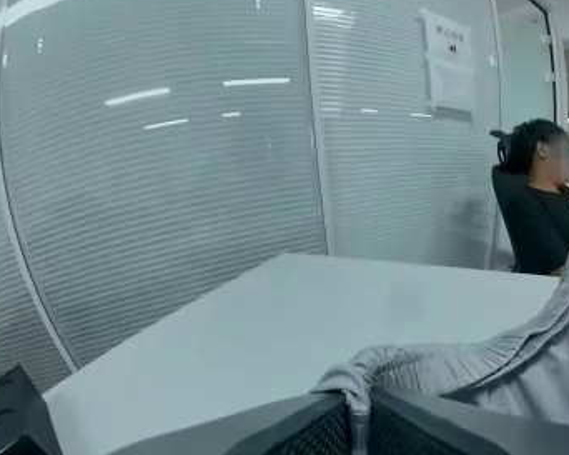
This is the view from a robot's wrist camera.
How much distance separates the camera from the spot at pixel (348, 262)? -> 64.5cm
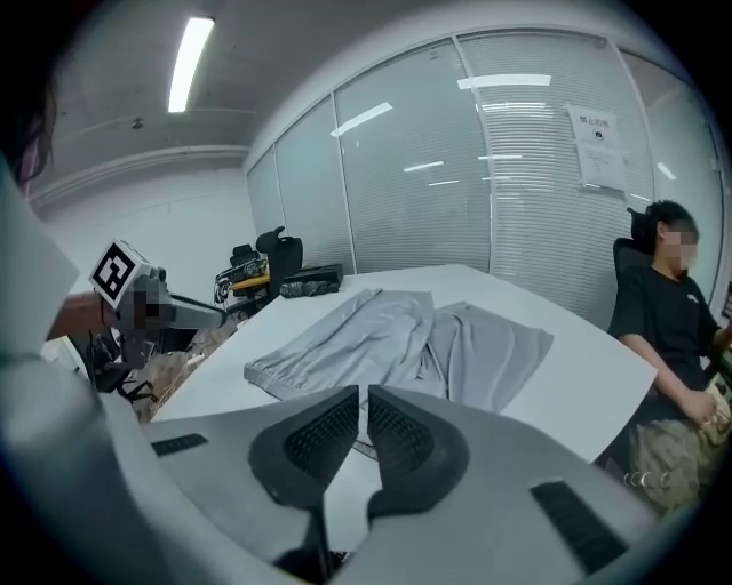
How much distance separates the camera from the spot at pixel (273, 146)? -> 159.5cm
